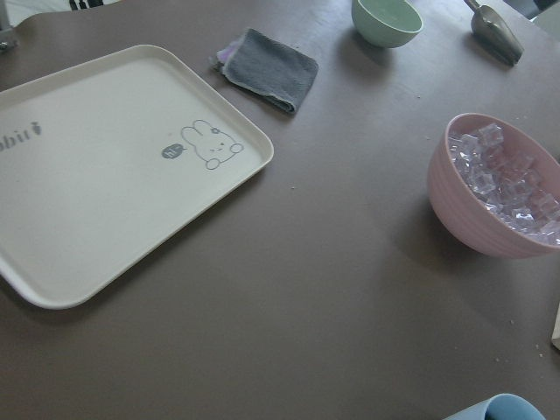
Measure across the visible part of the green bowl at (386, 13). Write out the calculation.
Real span ≈ 11.0 cm
Edge pixels: (354, 24), (423, 24)
Span in the image = 423 − 354 = 69 px
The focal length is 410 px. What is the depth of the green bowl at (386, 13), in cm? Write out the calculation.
Depth = focal length × real span ÷ span in the image = 410 × 11.0 ÷ 69 = 65.4 cm
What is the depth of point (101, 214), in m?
0.376
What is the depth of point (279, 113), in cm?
50.0
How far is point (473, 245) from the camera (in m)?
0.428
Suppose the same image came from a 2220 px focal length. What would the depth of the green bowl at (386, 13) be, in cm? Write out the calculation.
Depth = focal length × real span ÷ span in the image = 2220 × 11.0 ÷ 69 = 353.9 cm
